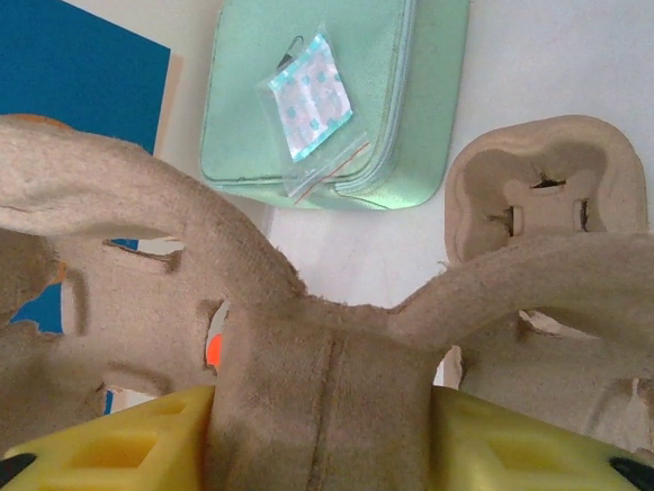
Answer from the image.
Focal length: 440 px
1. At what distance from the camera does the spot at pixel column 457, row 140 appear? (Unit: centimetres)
Approximately 38.0 centimetres.
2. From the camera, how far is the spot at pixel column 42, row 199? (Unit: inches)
Around 2.6 inches.
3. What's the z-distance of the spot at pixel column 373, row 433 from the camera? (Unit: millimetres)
The spot at pixel column 373, row 433 sits about 68 millimetres away.
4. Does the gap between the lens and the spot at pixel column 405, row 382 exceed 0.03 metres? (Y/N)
Y.
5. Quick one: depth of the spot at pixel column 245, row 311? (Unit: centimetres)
Somewhere near 7.0 centimetres.
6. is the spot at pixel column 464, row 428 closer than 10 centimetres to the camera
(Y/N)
Y.
